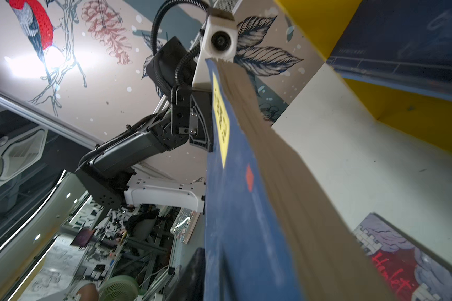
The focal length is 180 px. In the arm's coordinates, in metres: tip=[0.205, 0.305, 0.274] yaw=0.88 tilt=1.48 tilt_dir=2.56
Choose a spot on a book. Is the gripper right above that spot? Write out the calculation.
Book: pixel (430, 291)
Spot straight below the gripper: below the image
Offset right in the image ≈ 0.038 m
Offset up in the image ≈ 0.026 m
Image right, in the arm's axes = (cos(yaw), sin(yaw)) = (cos(0.88), sin(0.88)) = (0.637, 0.771)
Image up, in the arm's axes = (-sin(yaw), cos(yaw)) = (-0.771, 0.637)
Move = offset right · image right + offset up · image up = 0.038 · (0.637, 0.771) + 0.026 · (-0.771, 0.637) = (0.004, 0.046) m
Goal = tip + move = (0.205, 0.305) + (0.004, 0.046) = (0.209, 0.351) m
Distance to move = √(0.004² + 0.046²) = 0.046 m
Lined up (within 0.02 m)? 0.046 ≥ 0.02, so no
